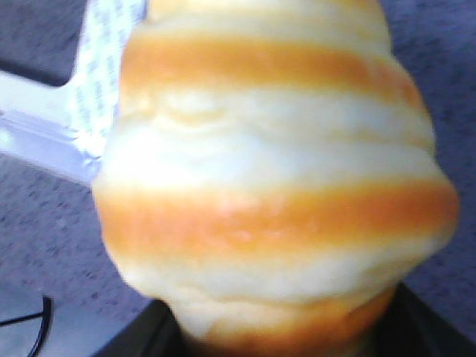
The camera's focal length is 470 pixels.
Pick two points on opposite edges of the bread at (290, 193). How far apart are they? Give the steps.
Actual span ≈ 7.0 cm
Edges: (94, 193), (456, 193)
Apparent span = 456 - 94 = 362 px
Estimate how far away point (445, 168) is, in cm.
22.2
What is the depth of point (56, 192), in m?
0.27
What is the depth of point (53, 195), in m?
0.27
